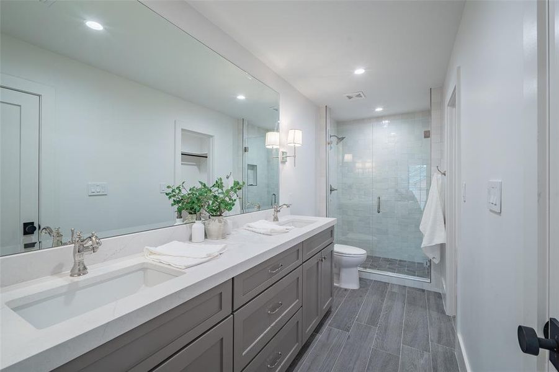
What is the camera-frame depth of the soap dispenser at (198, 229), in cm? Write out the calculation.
Opposite edges: (198, 213), (197, 242)
Real size across the line of sight ≈ 18.0 cm
Size in the image = √((198 - 197)² + (242 - 213)²) = 29 px
Focal length ≈ 240 px
Depth = focal length · real size / size in the image = 240 · 18.0 / 29 = 149.0 cm
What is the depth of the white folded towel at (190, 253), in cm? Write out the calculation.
Opposite edges: (144, 249), (223, 252)
Real size across the line of sight ≈ 37.8 cm
Size in the image = √((223 - 144)² + (252 - 249)²) = 79 px
Depth = focal length · real size / size in the image = 240 · 37.8 / 79 = 114.8 cm
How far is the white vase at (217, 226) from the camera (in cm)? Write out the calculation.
Opposite edges: (215, 216), (215, 239)
Real size across the line of sight ≈ 14.8 cm
Size in the image = 239 - 216 = 23 px
Depth = focal length · real size / size in the image = 240 · 14.8 / 23 = 154.4 cm
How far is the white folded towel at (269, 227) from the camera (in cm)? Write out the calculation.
Opposite edges: (244, 227), (293, 228)
Real size across the line of sight ≈ 36.6 cm
Size in the image = √((293 - 244)² + (228 - 227)²) = 49 px
Depth = focal length · real size / size in the image = 240 · 36.6 / 49 = 179.3 cm
